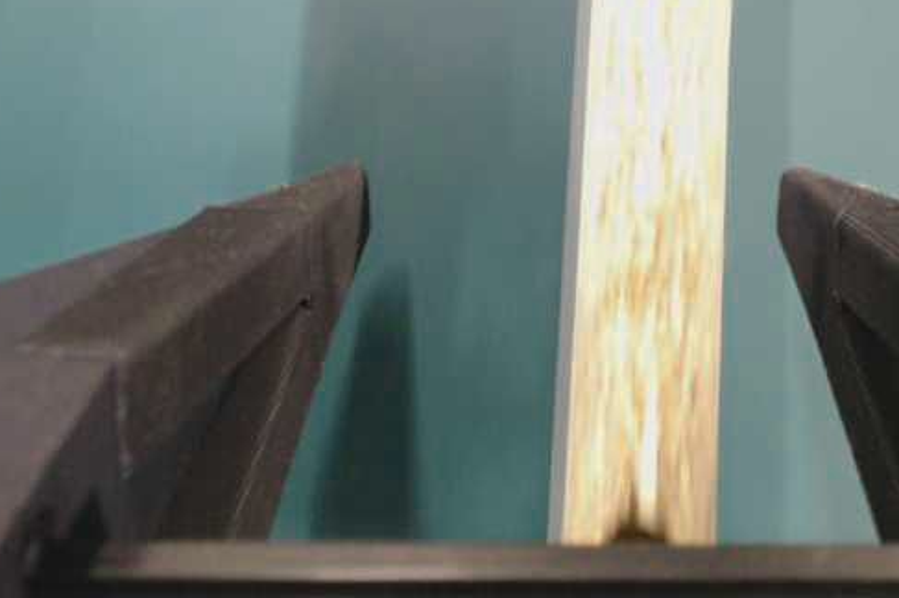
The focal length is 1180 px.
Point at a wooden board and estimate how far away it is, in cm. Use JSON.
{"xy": [648, 139], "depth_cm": 13.9}
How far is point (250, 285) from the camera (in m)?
0.105
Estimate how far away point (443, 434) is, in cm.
17.8
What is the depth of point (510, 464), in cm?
17.8
